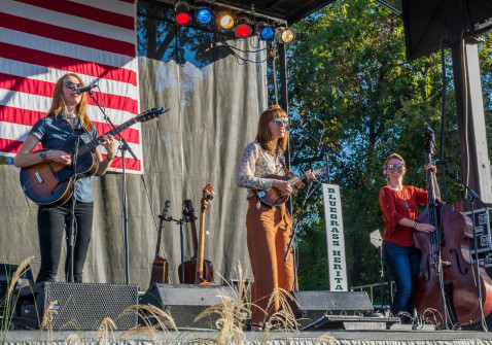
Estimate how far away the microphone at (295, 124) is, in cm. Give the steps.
Opposite edges: (286, 127), (303, 122)
Physical size across the line of sight ≈ 13.7 cm
Apparent size = √((303 − 286)² + (127 − 122)²) = 18 px
Focal length ≈ 660 px
Depth = focal length × physical size / apparent size = 660 × 13.7 / 18 = 502.3 cm
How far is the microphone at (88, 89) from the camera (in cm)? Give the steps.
Opposite edges: (76, 91), (97, 86)
Physical size across the line of sight ≈ 14.6 cm
Apparent size = √((97 − 76)² + (91 − 86)²) = 22 px
Depth = focal length × physical size / apparent size = 660 × 14.6 / 22 = 438.0 cm
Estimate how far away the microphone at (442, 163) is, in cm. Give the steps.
Opposite edges: (433, 162), (452, 161)
Physical size across the line of sight ≈ 13.8 cm
Apparent size = √((452 − 433)² + (162 − 161)²) = 19 px
Depth = focal length × physical size / apparent size = 660 × 13.8 / 19 = 479.4 cm
